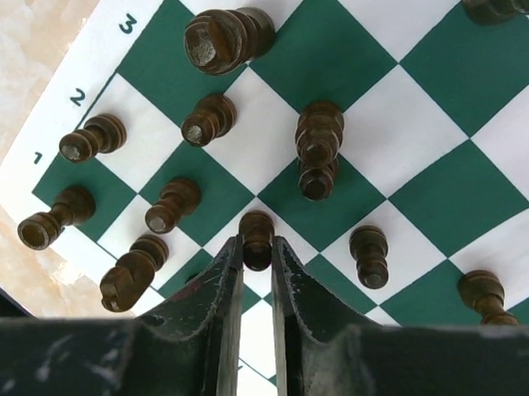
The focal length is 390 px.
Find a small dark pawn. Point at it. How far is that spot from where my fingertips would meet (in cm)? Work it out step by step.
Where the fingertips would meet: at (258, 244), depth ~ 14.9 cm
Small dark pawn: at (103, 136), depth ~ 15.1 cm
Ahead = object depth - fingertip depth = 15.1 - 14.9 = 0.2 cm
Right of the fingertips ~ -6.0 cm
Down from the fingertips ~ -4.2 cm
Distance = sqrt(ahead**2 + right**2 + down**2) = sqrt(0.2**2 + (-6.0)**2 + (-4.2)**2) = 7.3 cm
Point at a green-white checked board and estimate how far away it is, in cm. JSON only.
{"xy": [464, 151], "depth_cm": 14.1}
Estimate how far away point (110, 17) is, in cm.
14.4
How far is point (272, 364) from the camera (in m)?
0.20
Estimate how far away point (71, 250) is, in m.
0.19
